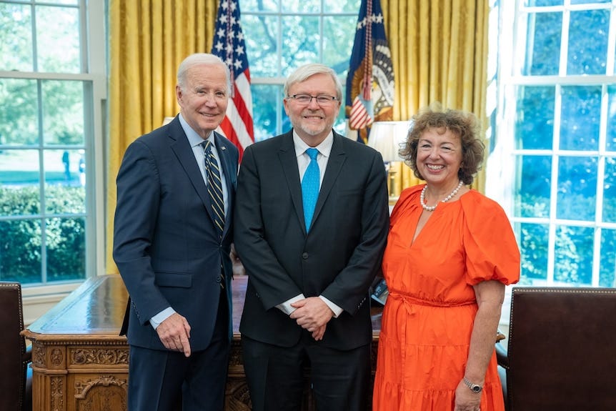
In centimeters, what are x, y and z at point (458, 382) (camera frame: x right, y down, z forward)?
(47, 55, 179)

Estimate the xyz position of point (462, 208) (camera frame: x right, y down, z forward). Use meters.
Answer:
(0.49, 0.01, 1.81)

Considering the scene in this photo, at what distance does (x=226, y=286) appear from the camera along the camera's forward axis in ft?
6.25

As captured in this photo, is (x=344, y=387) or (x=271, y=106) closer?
(x=344, y=387)

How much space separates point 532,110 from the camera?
4.38 meters

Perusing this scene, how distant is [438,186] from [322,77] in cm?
53

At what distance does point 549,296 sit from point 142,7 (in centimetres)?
338

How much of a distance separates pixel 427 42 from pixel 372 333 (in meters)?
2.97

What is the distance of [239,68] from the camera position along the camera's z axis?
441 cm

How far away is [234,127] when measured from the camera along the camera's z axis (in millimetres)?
4414

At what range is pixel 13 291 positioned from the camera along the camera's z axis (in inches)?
88.3

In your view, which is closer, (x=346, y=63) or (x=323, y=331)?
(x=323, y=331)

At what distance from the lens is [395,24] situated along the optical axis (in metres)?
4.39

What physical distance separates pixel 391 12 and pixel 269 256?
3.12 m

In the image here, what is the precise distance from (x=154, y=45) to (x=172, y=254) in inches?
110

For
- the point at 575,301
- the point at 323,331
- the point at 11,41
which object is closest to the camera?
the point at 323,331

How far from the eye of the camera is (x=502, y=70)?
437cm

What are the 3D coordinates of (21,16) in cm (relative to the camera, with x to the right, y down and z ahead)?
(-204, -134, 408)

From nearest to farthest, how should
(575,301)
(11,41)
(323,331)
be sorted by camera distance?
(323,331)
(575,301)
(11,41)

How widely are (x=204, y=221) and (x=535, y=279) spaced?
11.3 ft

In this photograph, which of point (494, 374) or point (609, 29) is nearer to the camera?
point (494, 374)

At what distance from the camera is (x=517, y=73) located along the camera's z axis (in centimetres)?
440

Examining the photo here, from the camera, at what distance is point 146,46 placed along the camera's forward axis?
164 inches
